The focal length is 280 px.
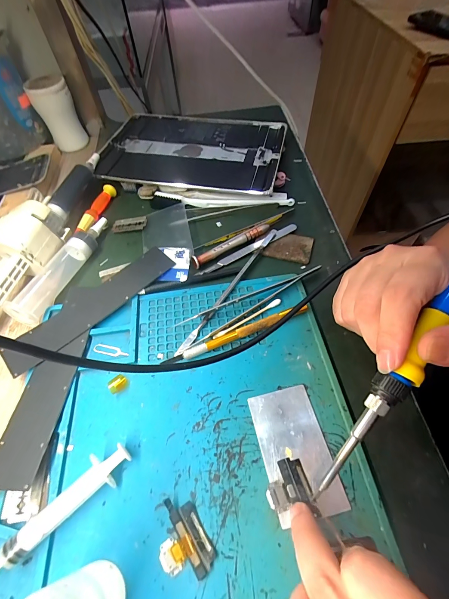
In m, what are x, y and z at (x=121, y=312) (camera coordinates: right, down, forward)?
(-0.096, 0.012, 0.258)

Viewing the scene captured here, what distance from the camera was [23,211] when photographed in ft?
0.909

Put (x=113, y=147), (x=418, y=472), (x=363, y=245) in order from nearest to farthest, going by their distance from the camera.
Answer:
(x=418, y=472) → (x=113, y=147) → (x=363, y=245)

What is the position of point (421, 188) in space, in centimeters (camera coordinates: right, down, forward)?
(76.5, -43.1, 107.7)

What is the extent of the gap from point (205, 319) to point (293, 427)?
112 millimetres

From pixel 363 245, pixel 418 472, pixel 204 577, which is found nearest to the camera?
pixel 204 577

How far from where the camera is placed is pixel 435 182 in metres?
1.067

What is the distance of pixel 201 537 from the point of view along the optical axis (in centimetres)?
17.1

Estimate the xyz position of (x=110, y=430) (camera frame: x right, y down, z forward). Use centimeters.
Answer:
(-8.6, 9.8, 20.9)

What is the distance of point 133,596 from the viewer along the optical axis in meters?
0.158

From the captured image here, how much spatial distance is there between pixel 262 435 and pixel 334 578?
0.276 feet

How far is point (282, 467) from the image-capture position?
18.7 cm

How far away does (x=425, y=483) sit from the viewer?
18.0 centimetres

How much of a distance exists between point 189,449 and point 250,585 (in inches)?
3.12

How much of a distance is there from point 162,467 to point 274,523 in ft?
0.262

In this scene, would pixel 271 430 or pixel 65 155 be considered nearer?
pixel 271 430

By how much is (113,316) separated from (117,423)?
0.093 m

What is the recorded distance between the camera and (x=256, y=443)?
0.197 metres

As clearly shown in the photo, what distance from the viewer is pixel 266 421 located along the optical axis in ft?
0.670

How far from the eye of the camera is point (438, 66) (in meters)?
0.491

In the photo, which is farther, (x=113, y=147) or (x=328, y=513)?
(x=113, y=147)

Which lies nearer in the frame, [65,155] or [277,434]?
[277,434]

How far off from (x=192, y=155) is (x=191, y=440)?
1.133 ft
